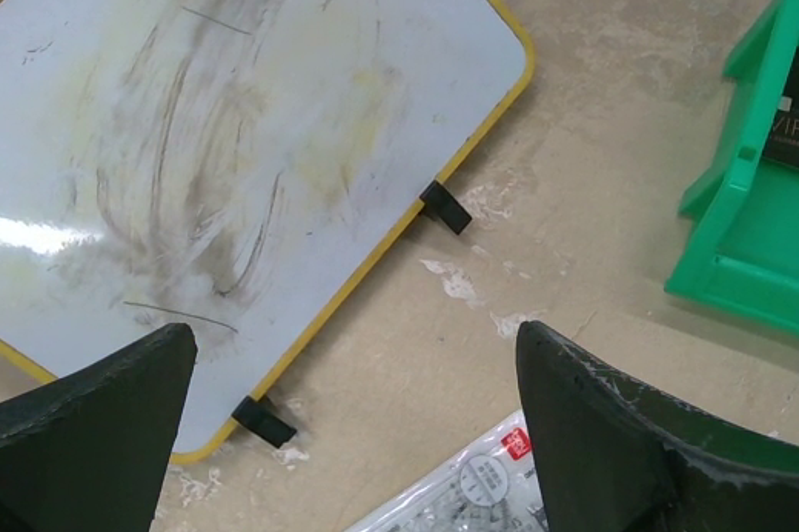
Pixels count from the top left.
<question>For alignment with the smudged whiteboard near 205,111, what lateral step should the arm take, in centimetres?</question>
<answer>7.7 cm to the left.</answer>
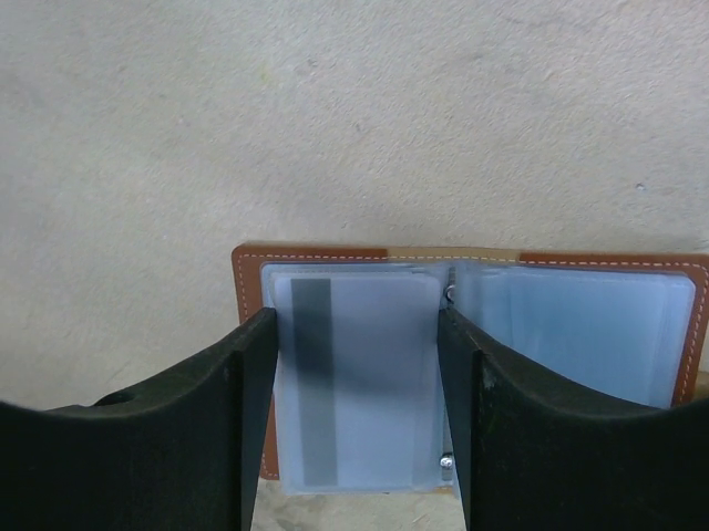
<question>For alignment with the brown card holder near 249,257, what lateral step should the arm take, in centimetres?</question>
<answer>4.0 cm to the left.</answer>
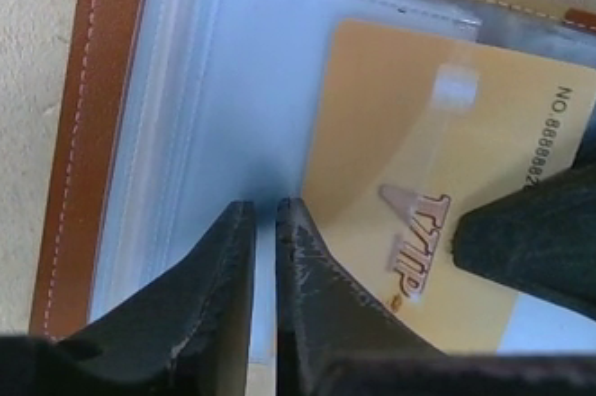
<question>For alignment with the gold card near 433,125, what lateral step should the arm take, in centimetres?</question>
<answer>3.5 cm to the right.</answer>
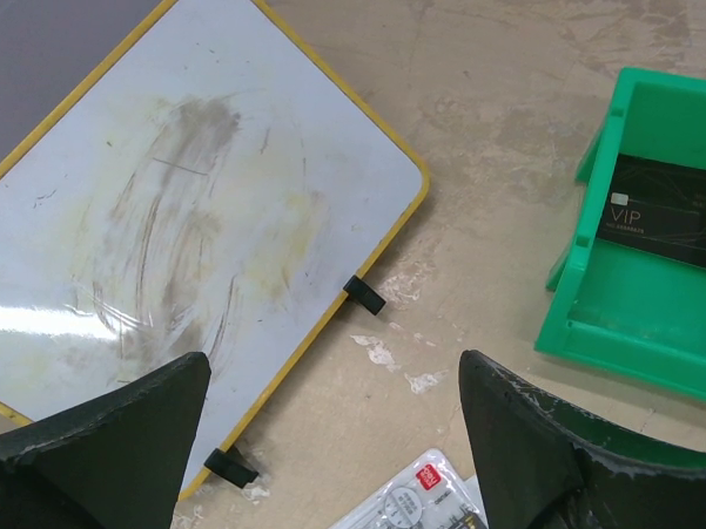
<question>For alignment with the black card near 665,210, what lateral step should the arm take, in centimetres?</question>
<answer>22.8 cm to the right.</answer>
